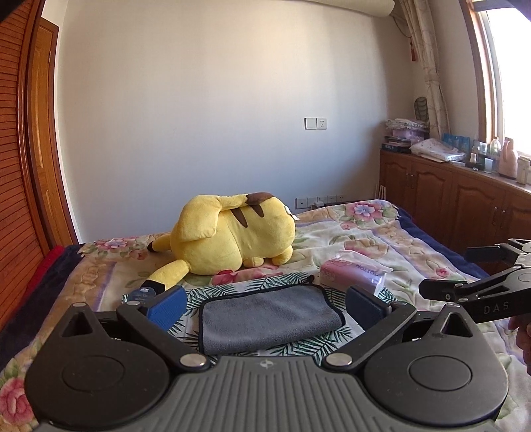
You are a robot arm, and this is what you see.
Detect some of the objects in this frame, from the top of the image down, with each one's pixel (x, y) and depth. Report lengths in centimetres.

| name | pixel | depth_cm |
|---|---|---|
| purple storage box | [408, 134] | 152.0 |
| white plastic bag | [433, 149] | 132.4 |
| wooden cabinet | [431, 186] | 134.6 |
| yellow plush toy | [211, 235] | 67.6 |
| floral blanket | [108, 270] | 69.0 |
| pink tissue pack | [339, 274] | 58.0 |
| gray towel | [263, 319] | 50.6 |
| leaf print cloth | [186, 329] | 48.7 |

